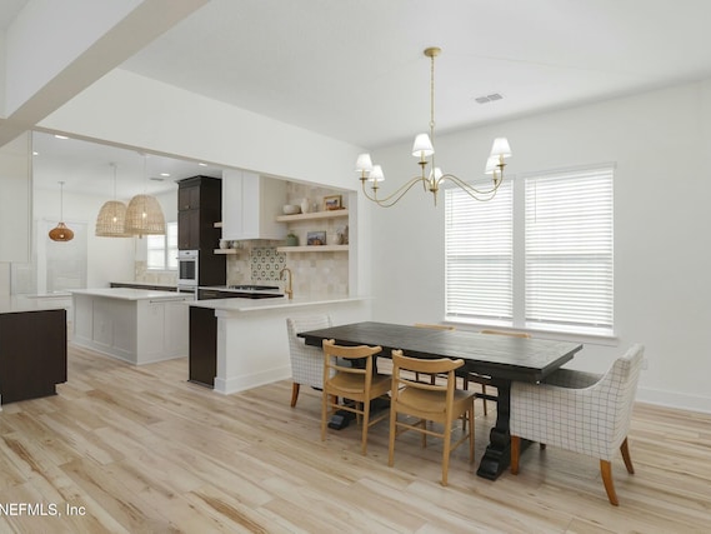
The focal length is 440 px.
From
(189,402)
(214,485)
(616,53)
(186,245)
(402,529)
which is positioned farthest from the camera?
(186,245)

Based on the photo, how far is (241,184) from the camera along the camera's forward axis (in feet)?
22.2

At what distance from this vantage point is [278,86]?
3.79 metres

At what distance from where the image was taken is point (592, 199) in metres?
4.33

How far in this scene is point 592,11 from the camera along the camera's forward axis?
2.71m

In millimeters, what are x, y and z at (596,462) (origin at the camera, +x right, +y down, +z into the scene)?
(1578, 1277, 2904)

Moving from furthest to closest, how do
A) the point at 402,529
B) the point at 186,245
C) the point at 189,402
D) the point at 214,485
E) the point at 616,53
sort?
the point at 186,245, the point at 189,402, the point at 616,53, the point at 214,485, the point at 402,529

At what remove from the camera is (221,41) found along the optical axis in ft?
9.89

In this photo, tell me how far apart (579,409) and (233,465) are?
211cm

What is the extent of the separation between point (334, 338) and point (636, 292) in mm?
2864

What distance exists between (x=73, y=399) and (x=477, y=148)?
4903 millimetres

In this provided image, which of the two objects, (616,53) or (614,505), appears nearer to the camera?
(614,505)

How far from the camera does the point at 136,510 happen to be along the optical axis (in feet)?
7.44

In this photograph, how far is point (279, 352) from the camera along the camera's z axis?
490 cm

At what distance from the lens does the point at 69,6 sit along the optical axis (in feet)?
6.36

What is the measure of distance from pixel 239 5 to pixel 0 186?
2772mm

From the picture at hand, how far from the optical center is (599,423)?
2409 millimetres

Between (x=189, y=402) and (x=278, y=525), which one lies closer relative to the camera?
(x=278, y=525)

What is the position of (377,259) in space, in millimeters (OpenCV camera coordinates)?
(296, -100, 5843)

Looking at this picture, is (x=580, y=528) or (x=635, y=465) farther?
(x=635, y=465)

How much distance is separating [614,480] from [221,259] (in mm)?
6658

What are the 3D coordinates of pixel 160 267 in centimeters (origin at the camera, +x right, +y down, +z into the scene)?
(-414, 0, 924)

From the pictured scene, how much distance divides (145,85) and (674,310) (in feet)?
16.1
